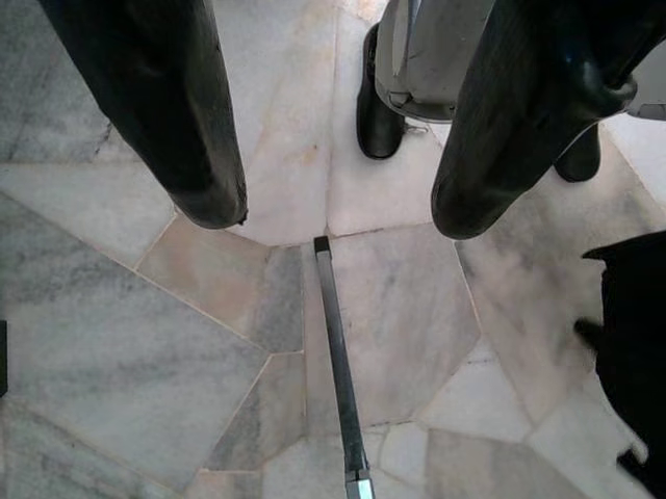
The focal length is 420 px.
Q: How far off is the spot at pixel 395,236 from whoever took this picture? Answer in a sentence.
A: The depth is 65.4 cm.
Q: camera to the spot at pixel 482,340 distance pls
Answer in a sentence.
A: The depth is 67.5 cm.
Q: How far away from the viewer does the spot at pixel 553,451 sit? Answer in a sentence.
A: I'd estimate 69.6 cm.
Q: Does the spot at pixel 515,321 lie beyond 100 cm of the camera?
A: Nope.
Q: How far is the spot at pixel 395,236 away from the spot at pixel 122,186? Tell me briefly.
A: Around 42.2 cm, point to point.
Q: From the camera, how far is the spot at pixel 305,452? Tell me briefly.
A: Close to 68.8 cm.
